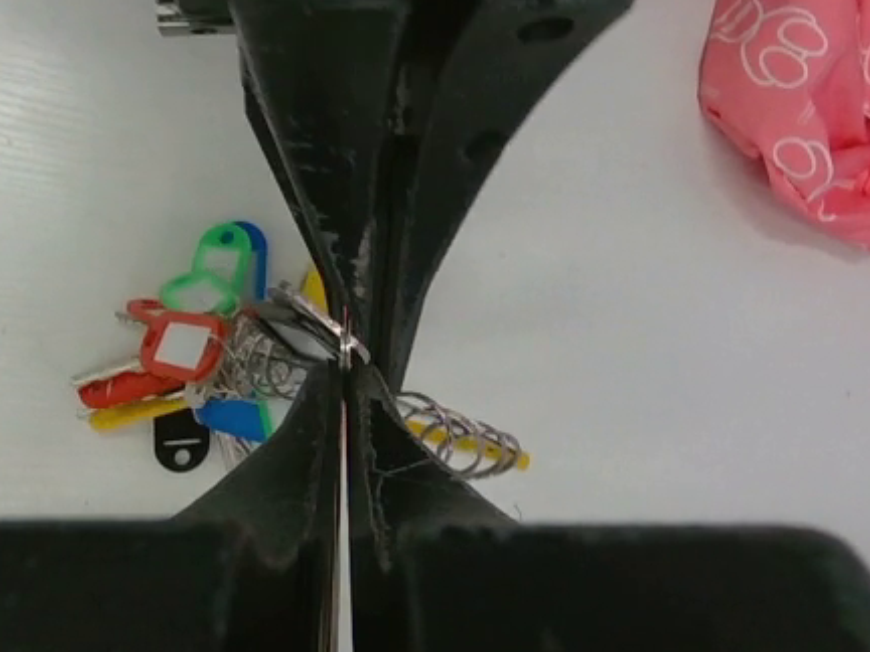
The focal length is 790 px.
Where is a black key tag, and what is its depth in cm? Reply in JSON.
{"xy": [180, 437], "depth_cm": 30.9}
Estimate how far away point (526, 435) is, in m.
0.380
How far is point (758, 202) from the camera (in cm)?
44.8
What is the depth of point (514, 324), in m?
0.378
